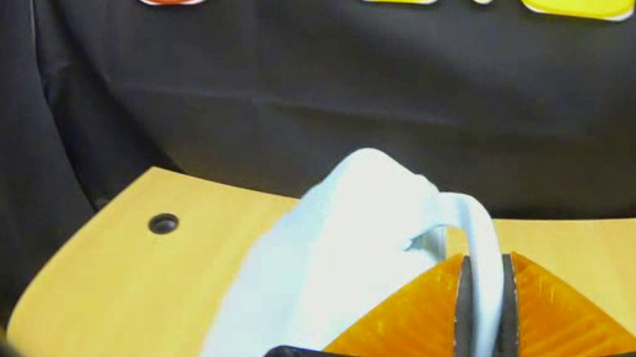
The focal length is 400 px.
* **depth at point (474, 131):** 44.9 centimeters
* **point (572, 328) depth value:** 8.0 centimeters
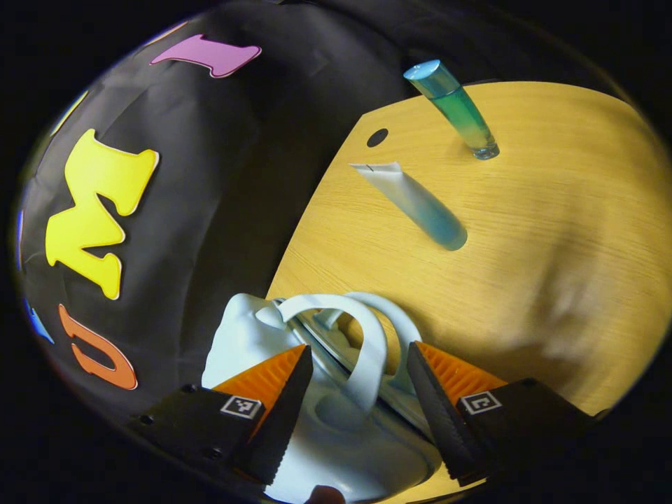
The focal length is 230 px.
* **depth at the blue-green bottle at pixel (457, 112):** 12.7 centimeters
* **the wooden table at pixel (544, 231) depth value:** 10.9 centimeters
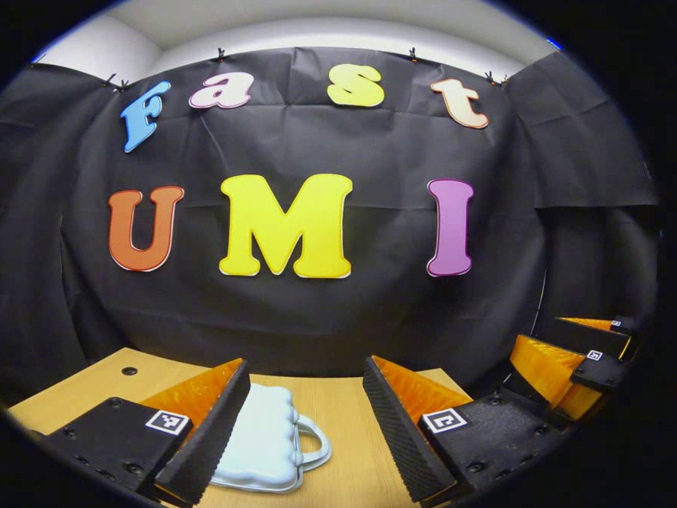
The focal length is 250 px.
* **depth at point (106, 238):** 48.9 centimeters
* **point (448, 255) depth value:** 61.3 centimeters
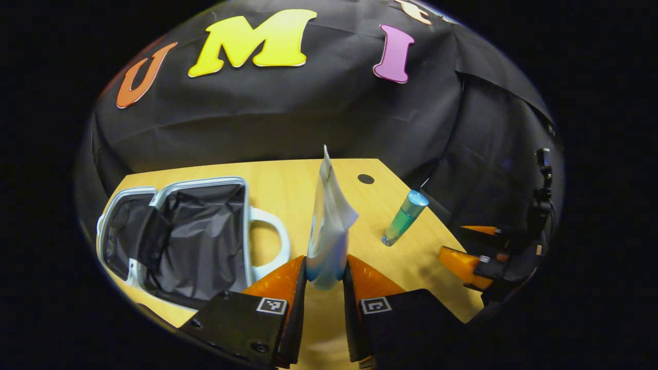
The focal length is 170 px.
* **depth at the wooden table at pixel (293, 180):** 43.2 centimeters
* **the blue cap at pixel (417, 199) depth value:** 21.4 centimeters
